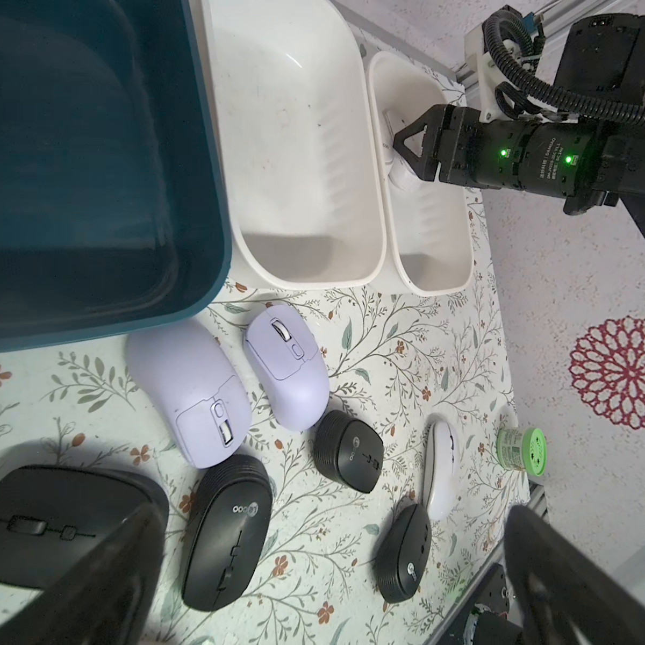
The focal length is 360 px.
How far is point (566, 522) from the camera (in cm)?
69.0
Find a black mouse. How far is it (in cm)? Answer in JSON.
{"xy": [401, 558], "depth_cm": 37.4}
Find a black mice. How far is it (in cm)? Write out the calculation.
Pixel: (229, 516)
Edge pixels: (188, 528), (266, 537)
Size in pixels = sqrt((266 - 188)^2 + (537 - 528)^2) = 79 px
Real size: about 5.8 cm
Distance = focal length * real size / size in pixels = 360 * 5.8 / 79 = 26.4 cm
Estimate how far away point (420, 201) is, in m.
0.49
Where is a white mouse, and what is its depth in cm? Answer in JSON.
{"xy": [179, 366], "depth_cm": 24.3}
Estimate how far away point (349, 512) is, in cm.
37.0
